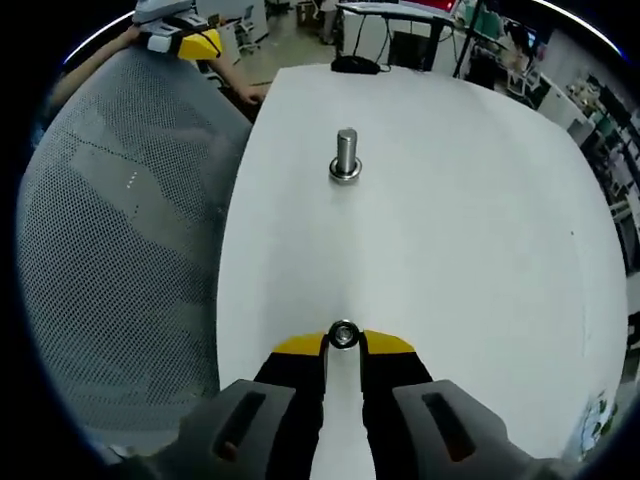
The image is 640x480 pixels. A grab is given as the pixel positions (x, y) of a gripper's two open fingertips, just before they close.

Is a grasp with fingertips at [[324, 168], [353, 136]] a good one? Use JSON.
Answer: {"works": true}

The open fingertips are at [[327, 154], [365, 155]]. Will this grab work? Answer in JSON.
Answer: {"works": true}

